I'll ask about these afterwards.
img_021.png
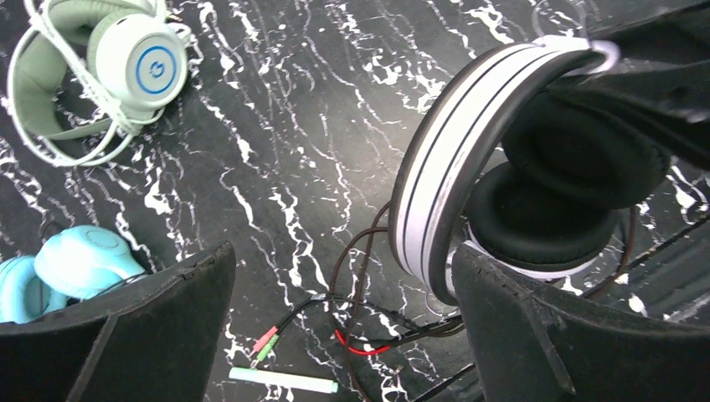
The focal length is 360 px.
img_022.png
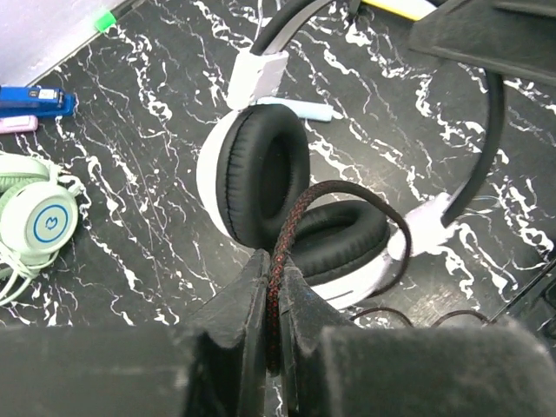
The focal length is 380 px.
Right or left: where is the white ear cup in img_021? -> left
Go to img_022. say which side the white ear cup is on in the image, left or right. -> left
